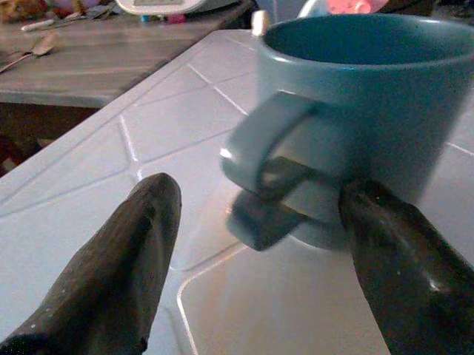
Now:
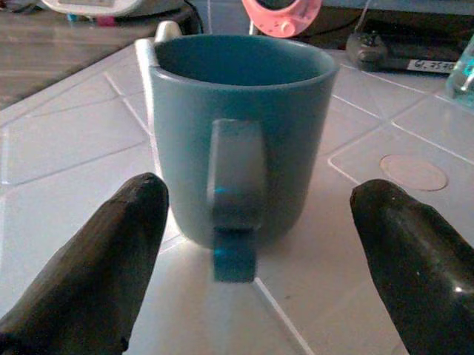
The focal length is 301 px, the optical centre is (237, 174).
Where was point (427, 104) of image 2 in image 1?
out of view
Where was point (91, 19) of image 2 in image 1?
[162, 18]
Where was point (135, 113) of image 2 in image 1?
[229, 98]
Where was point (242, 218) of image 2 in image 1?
moved
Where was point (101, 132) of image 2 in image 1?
[203, 116]
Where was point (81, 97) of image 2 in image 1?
[174, 87]
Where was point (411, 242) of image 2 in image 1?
on the gripper
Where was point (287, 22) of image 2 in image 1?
[362, 2]
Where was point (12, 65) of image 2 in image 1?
[106, 64]
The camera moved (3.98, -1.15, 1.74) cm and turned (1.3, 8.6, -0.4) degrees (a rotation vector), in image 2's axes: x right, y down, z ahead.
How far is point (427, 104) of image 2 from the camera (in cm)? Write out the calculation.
Same point in image 1: out of view, so can't triangulate
Estimated depth ≈ 32.2 cm
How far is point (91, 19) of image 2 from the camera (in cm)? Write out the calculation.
Same point in image 1: (162, 18)
Lens distortion: small
Corrected for the turn = (162, 18) rotated by (-1.3, -8.6, 0.4) degrees = (114, 18)
Disparity in x = 114 − 91 = 23 px
Pixels from centre = 114 − 237 = -123 px
Depth = (focal length × move right − pixels from centre × move ahead) ÷ disparity = (301 × 3.98 − (-123) × 1.74) ÷ 23 = (1197.98 − (-214.02)) ÷ 23 = 1412 ÷ 23 = 61.4 cm
